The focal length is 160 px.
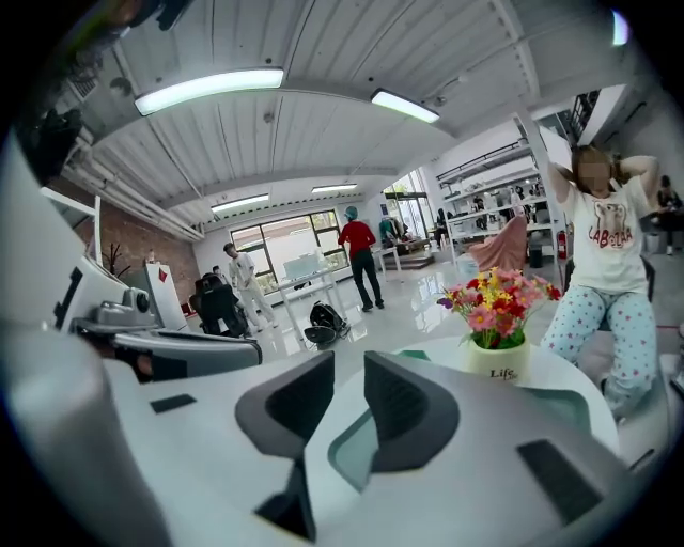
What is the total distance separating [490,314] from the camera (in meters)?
0.160

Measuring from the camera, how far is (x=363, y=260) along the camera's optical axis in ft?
7.675

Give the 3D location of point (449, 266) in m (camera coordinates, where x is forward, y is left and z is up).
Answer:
(3.135, -2.206, 0.118)

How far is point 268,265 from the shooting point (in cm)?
445.5

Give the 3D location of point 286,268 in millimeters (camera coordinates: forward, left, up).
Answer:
(1999, 773, 43)

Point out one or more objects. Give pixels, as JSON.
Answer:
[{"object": "tray", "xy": [561, 407]}]

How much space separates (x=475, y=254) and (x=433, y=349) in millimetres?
1946

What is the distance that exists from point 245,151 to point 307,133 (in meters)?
0.975

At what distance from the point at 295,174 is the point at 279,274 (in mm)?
2763

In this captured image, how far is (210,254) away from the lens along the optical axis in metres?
3.624

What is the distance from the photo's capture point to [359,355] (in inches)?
55.77

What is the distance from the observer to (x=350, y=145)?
254.1 cm

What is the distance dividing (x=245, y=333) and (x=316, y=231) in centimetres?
346.8

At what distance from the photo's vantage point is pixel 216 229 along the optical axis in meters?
3.661

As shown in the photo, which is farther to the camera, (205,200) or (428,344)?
(205,200)

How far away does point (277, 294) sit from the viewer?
174.80 inches

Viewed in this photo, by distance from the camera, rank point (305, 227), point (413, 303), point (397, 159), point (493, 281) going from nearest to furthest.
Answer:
point (493, 281) < point (413, 303) < point (397, 159) < point (305, 227)

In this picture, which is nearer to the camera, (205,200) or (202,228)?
(205,200)
